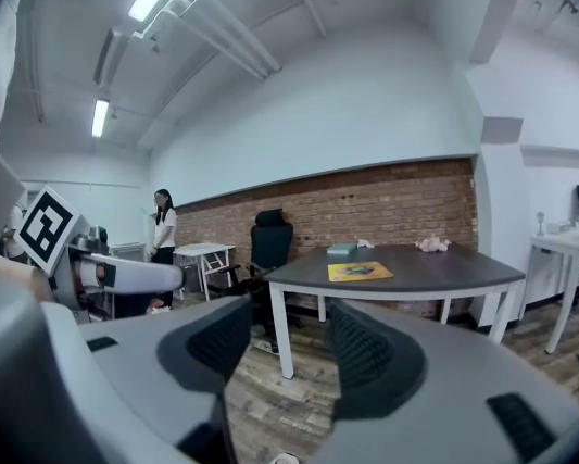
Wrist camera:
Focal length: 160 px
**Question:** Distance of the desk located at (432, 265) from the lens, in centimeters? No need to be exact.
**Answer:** about 66 centimetres

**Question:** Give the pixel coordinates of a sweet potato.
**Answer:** I'd need a view that shows the sweet potato, and this one doesn't.

